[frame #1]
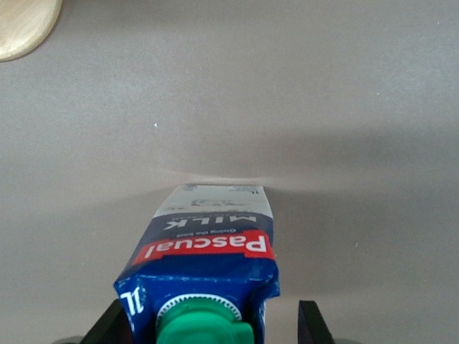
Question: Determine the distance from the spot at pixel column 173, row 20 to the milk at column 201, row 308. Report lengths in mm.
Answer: The distance of the spot at pixel column 173, row 20 from the milk at column 201, row 308 is about 241 millimeters.

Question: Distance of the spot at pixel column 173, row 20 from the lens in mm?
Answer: The distance from the camera to the spot at pixel column 173, row 20 is 289 millimeters.

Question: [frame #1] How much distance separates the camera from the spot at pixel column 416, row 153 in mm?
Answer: In camera coordinates, the spot at pixel column 416, row 153 has a depth of 306 millimeters.

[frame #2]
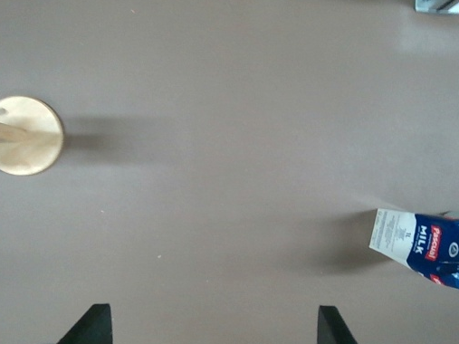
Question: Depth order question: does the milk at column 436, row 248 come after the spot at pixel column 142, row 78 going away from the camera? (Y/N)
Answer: N

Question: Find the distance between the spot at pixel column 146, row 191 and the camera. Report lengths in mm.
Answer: The spot at pixel column 146, row 191 has a depth from the camera of 582 millimeters.

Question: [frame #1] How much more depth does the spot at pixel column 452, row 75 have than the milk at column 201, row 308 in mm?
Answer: The depth offset of the spot at pixel column 452, row 75 relative to the milk at column 201, row 308 is 173 millimeters.

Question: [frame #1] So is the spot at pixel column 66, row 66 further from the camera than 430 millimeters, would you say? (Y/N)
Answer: N

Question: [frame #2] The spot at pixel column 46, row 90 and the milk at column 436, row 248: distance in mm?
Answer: From the spot at pixel column 46, row 90 to the milk at column 436, row 248 it is 621 millimeters.

